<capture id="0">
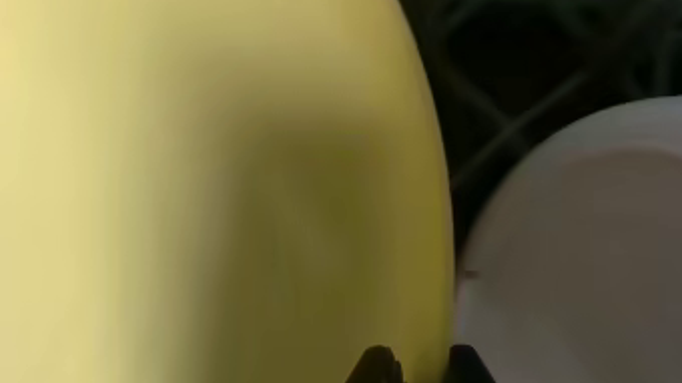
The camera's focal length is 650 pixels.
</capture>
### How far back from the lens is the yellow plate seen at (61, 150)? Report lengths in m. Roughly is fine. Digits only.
0.14

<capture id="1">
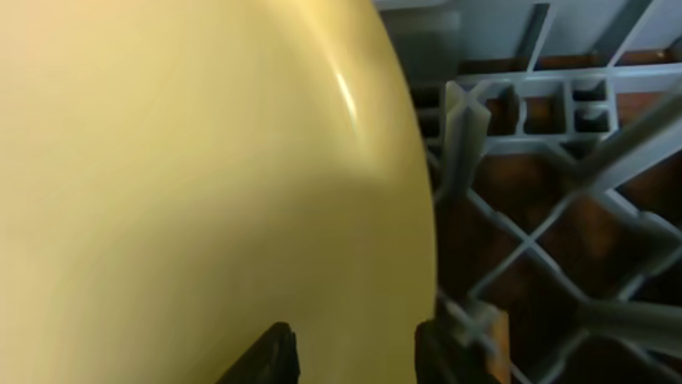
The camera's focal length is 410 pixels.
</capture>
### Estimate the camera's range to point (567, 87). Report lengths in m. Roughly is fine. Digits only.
0.17

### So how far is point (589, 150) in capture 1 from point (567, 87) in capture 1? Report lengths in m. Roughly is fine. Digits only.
0.03

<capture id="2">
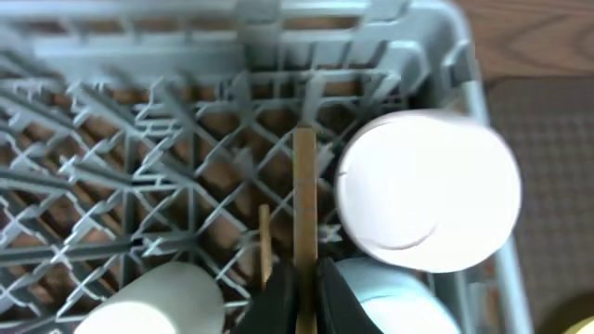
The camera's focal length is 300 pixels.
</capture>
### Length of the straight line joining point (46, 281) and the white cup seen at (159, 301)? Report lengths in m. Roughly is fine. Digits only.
0.16

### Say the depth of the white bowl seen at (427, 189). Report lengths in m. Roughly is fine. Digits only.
0.18

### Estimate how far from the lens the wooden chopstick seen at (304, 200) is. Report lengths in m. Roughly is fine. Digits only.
0.09

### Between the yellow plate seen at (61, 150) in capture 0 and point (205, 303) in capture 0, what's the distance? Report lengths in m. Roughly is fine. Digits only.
0.04

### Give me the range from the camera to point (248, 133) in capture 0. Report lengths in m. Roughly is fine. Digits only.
0.13

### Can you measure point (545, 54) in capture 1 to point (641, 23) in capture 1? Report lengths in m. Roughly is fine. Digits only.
0.03

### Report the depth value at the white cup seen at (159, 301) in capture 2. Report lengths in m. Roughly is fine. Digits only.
0.16

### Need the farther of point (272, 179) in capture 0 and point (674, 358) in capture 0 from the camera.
point (272, 179) in capture 0

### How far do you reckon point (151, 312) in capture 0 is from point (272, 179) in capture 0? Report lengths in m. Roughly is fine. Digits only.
0.03

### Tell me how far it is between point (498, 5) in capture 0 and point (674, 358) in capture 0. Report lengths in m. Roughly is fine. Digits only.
0.12

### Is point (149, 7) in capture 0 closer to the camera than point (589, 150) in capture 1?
yes

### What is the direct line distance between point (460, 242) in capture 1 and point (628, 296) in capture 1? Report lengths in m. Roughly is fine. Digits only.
0.06

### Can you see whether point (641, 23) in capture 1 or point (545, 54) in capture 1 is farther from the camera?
point (545, 54) in capture 1

